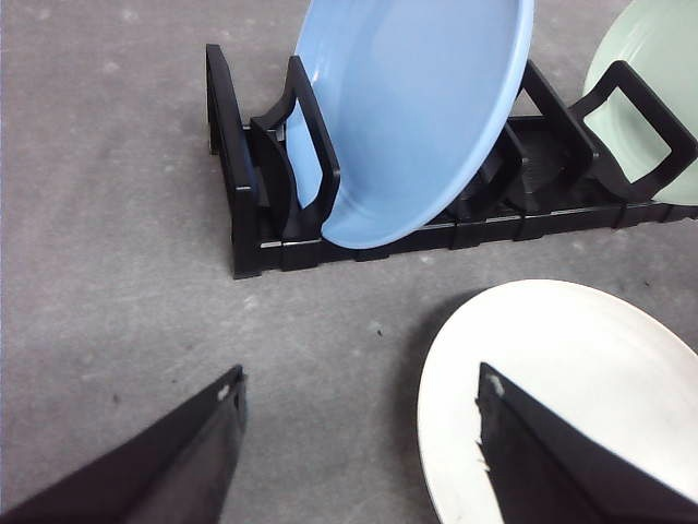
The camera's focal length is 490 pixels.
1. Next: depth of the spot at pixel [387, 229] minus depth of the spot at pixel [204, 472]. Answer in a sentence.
The spot at pixel [387, 229] sits deeper in the scene than the spot at pixel [204, 472], by 16.9 cm.
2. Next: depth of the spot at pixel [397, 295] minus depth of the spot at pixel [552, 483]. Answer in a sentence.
The spot at pixel [397, 295] sits deeper in the scene than the spot at pixel [552, 483], by 24.0 cm.
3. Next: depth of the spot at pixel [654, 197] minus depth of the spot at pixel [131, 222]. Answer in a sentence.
The spot at pixel [654, 197] sits deeper in the scene than the spot at pixel [131, 222], by 7.7 cm.
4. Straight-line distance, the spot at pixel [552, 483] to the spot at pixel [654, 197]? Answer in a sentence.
A string stretched from the spot at pixel [552, 483] to the spot at pixel [654, 197] would measure 37.3 cm.
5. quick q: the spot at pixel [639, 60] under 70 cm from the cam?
Yes
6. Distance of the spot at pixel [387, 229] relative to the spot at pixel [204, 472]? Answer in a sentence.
In the real scene, the spot at pixel [204, 472] and the spot at pixel [387, 229] are separated by 18.4 cm, point to point.
